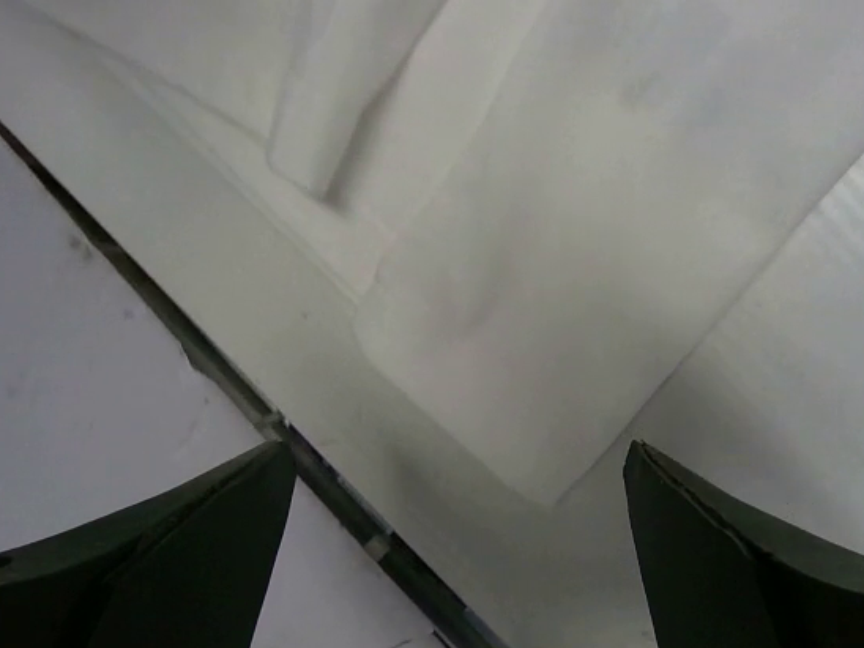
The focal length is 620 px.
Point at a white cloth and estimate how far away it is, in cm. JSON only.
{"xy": [661, 137], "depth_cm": 16.3}
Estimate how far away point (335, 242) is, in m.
0.20
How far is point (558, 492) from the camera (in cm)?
19.7
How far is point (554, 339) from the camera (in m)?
0.18
